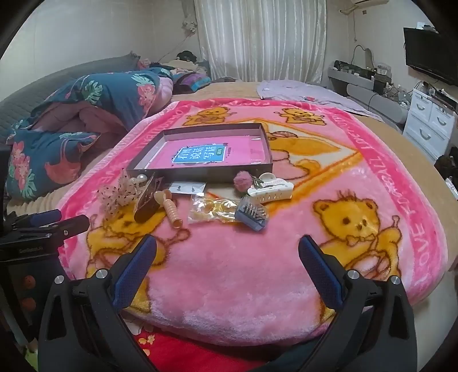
Can I get the width of the pink pompom at pixel (244, 180)?
(A) 30 mm
(B) 11 mm
(C) 7 mm
(D) 18 mm
Answer: A
what is distance between the pink blanket at pixel (218, 283) and the pink pompom at pixel (244, 180)
(A) 162 mm
(B) 87 mm
(C) 304 mm
Answer: A
From the camera's point of view, which is nearer: the pink blanket at pixel (218, 283) or the pink pompom at pixel (244, 180)?
(A) the pink blanket
(B) the pink pompom
Answer: A
